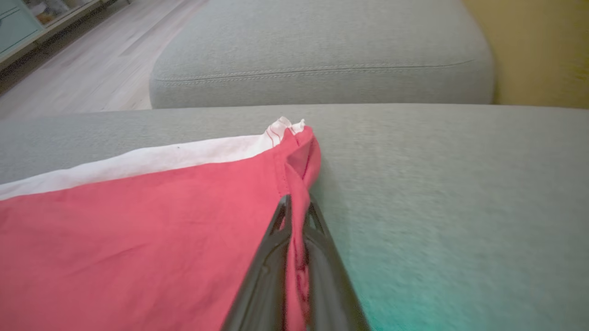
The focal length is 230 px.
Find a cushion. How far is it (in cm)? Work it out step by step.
Position in the image: (262, 52)
Endpoints: (161, 54), (488, 49)
Size in the image = √((488 − 161)² + (54 − 49)²) = 327 px
True size ≈ 49.8 cm
Distance from the camera = focal length × true size / size in the image = 230 × 49.8 / 327 = 35.0 cm
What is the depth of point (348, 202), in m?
0.13
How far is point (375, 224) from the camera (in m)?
0.12
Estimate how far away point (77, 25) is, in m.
1.98
